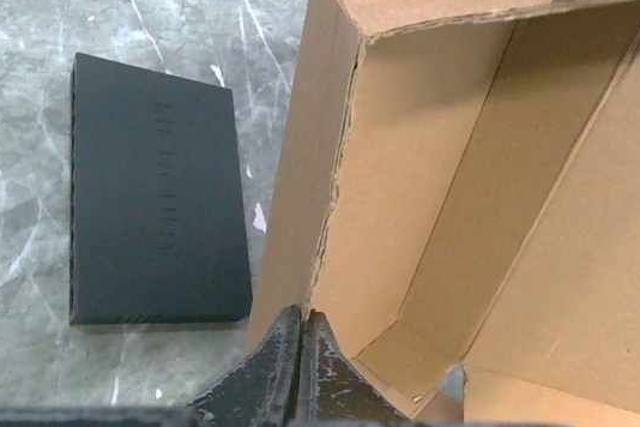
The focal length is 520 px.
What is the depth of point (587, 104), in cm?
26.2
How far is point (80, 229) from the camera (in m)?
0.273
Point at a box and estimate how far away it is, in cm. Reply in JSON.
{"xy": [553, 218], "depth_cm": 30.1}
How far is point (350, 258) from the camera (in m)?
0.259
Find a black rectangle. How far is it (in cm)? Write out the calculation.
Pixel: (158, 264)
Edges: (72, 188), (241, 188)
Apparent size = 241 − 72 = 169 px
True size ≈ 9.9 cm
Distance = focal length × true size ÷ apparent size = 520 × 9.9 ÷ 169 = 30.5 cm
